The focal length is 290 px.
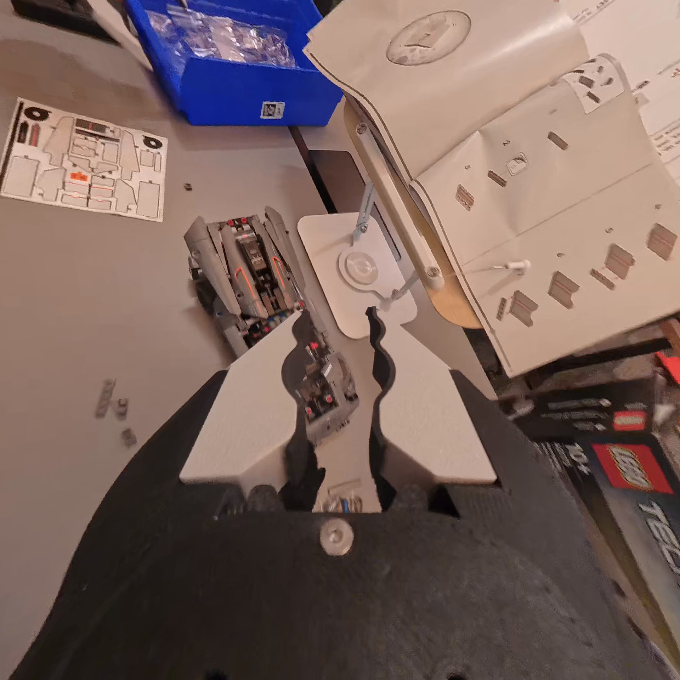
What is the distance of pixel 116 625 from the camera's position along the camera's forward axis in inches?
1.57

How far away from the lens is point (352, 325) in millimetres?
451

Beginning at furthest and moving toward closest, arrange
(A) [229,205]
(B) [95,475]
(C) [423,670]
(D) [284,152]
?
(D) [284,152]
(A) [229,205]
(B) [95,475]
(C) [423,670]

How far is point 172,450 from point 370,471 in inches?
14.52

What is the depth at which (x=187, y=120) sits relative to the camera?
1.471ft

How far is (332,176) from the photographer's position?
1.775 ft

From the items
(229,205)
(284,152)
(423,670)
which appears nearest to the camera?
(423,670)

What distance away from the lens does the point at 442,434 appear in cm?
7.2

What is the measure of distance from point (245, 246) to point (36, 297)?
0.23m

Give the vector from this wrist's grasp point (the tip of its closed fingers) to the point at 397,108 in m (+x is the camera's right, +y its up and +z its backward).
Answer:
(0.058, 0.221, -0.138)

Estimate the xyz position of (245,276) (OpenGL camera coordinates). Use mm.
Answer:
(-105, 70, -317)

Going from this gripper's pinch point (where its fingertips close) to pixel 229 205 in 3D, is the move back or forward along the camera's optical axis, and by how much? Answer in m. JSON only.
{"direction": "forward", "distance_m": 0.279}

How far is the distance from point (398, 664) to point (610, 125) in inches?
15.80

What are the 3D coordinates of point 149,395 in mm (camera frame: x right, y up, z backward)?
(-212, -61, -318)

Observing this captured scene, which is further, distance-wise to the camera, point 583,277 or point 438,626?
point 583,277

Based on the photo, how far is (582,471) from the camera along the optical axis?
276mm

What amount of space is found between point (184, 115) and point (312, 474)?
22.44 inches

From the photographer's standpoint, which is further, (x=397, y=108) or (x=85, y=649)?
(x=397, y=108)

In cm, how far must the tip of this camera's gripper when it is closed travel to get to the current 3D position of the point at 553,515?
11.6

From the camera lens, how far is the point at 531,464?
66 millimetres

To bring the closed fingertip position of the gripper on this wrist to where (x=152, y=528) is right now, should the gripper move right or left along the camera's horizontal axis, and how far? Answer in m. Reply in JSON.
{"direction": "left", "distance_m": 0.036}

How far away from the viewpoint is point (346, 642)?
0.04 metres

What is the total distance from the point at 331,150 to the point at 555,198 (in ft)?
1.42

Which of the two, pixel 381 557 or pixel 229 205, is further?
pixel 229 205

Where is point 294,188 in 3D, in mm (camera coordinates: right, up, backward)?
(-78, 263, -494)

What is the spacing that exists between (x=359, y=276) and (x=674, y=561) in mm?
446

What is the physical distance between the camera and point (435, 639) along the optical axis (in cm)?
3.9
